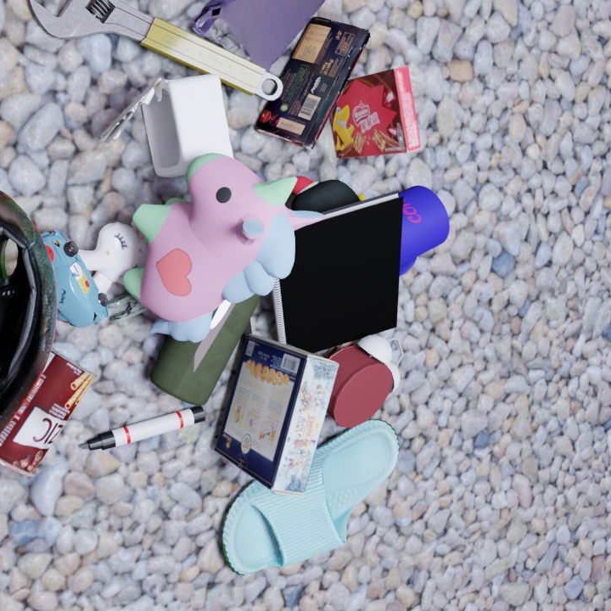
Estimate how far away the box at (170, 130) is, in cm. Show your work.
Edge pixels: (101, 137), (229, 137)
Physical size ~ 13.0 cm
Size in the image = 229 - 101 = 128 px
Focal length ~ 780 px
Distance = focal length * physical size / size in the image = 780 * 13.0 / 128 = 79.2 cm
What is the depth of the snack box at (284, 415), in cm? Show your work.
Edge pixels: (294, 347), (258, 481)
Physical size ~ 15.2 cm
Size in the image = sqrt((294 - 258)**2 + (481 - 347)**2) = 139 px
Distance = focal length * physical size / size in the image = 780 * 15.2 / 139 = 85.3 cm
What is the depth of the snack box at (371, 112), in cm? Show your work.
Edge pixels: (366, 75), (379, 155)
Physical size ~ 9.2 cm
Size in the image = sqrt((379 - 366)**2 + (155 - 75)**2) = 81 px
Distance = focal length * physical size / size in the image = 780 * 9.2 / 81 = 88.6 cm
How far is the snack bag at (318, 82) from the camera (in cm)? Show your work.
Edge pixels: (341, 22), (282, 139)
Physical size ~ 14.9 cm
Size in the image = sqrt((341 - 282)**2 + (139 - 22)**2) = 131 px
Distance = focal length * physical size / size in the image = 780 * 14.9 / 131 = 88.7 cm
